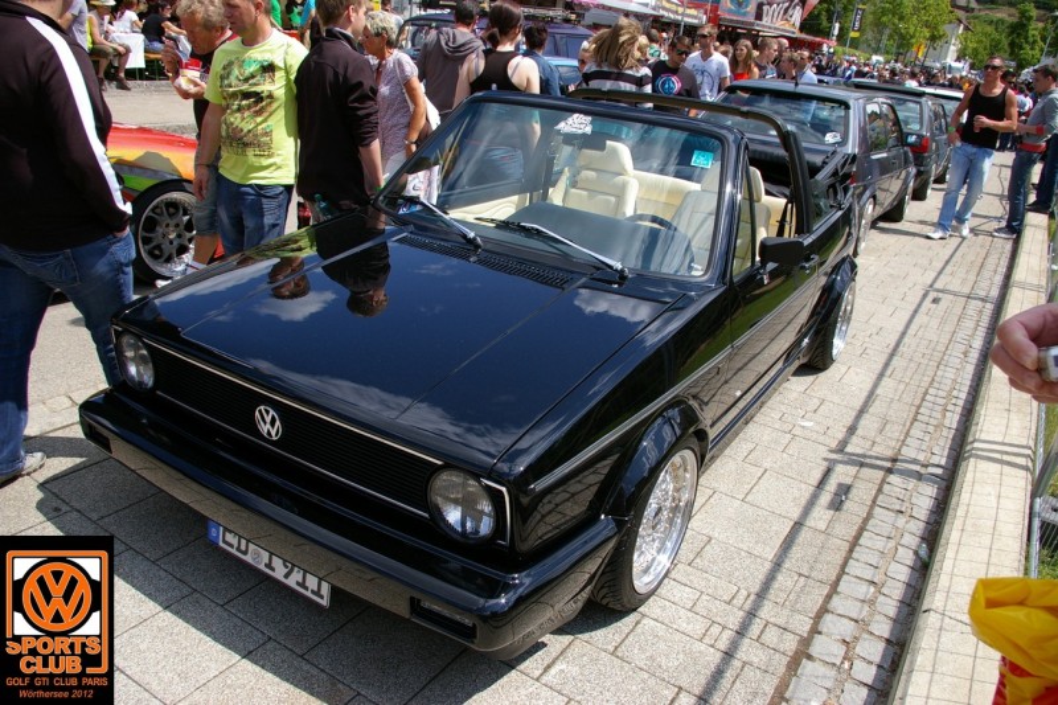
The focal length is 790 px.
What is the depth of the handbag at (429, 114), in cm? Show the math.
Endpoints: (419, 82), (421, 141)
Real size ≈ 32.2 cm
Apparent size = sqrt((421 - 419)^2 + (141 - 82)^2) = 59 px
Distance from the camera = focal length * real size / apparent size = 790 * 32.2 / 59 = 431.2 cm
